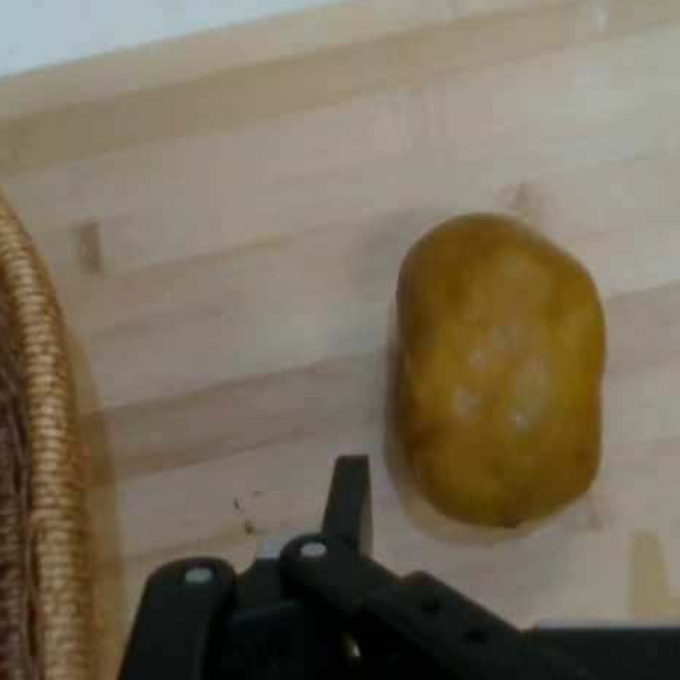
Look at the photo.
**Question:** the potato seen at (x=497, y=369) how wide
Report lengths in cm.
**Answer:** 5.8

